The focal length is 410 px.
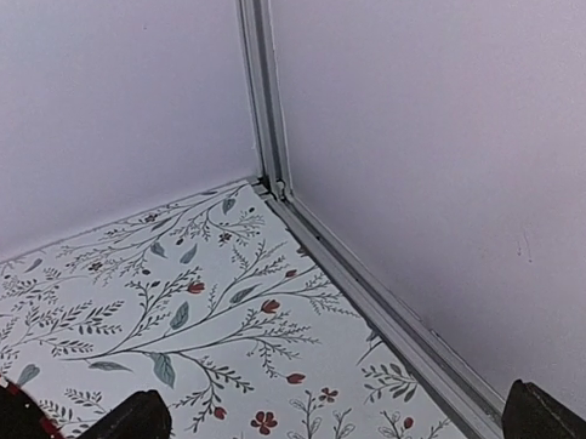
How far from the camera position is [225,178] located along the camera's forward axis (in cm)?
53.5

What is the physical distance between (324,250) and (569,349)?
0.263m

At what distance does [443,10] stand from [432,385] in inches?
9.31

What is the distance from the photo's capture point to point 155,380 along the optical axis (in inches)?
11.01

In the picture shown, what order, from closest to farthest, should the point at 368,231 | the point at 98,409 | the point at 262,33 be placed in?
the point at 98,409, the point at 368,231, the point at 262,33

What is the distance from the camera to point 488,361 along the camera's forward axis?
26.4 centimetres

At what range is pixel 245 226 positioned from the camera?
43.2cm

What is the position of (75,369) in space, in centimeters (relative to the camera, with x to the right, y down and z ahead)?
(-17.7, 12.1, 29.0)

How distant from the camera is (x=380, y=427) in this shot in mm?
231

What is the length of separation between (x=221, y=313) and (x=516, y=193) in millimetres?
240

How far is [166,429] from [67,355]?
0.259 meters

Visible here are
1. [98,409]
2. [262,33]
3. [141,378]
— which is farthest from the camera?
[262,33]

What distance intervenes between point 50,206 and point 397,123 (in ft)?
1.340

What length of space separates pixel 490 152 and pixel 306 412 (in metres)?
0.196

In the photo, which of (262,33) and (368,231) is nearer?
(368,231)

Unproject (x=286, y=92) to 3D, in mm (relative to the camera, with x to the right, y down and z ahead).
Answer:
(-8, -145, 461)

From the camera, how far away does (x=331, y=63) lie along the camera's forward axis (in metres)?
0.345

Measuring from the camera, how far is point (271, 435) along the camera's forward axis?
23.6cm

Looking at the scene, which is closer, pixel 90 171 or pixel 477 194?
pixel 477 194

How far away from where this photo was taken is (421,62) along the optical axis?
240 millimetres

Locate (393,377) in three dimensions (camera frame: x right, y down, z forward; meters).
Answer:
(0.067, 0.108, 0.261)

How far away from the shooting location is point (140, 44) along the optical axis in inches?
16.23

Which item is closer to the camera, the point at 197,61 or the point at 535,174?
the point at 535,174
